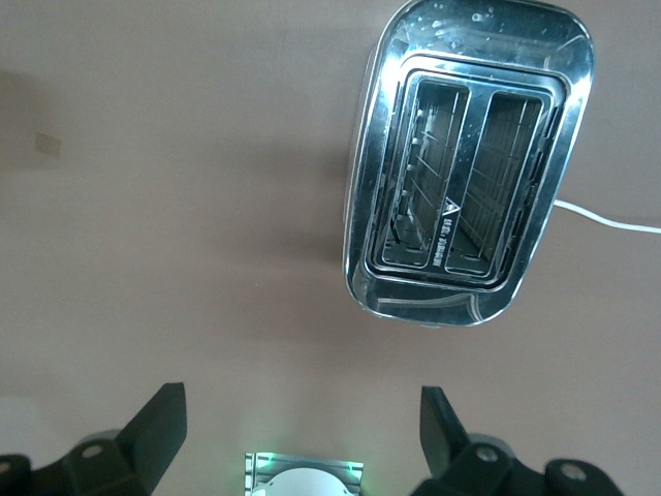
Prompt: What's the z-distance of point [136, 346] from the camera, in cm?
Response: approximately 58.6 centimeters

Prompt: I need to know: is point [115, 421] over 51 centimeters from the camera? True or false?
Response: true

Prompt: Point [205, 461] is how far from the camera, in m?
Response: approximately 0.668 meters

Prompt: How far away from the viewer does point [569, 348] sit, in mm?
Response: approximately 562 millimeters

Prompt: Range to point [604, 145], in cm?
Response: approximately 45.9 centimeters

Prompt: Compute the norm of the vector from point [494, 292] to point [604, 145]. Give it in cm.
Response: approximately 27.0 centimeters

